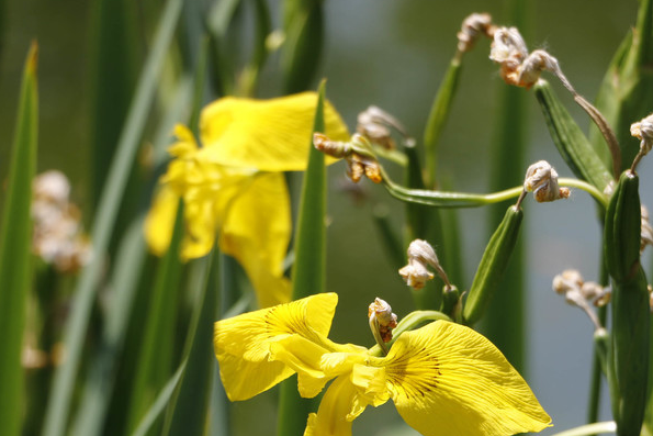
* **the green seed pod at <493, 265> estimated length:** 3.1 centimeters
* **the green seed pod at <493, 265> - width:** 0.6 centimeters
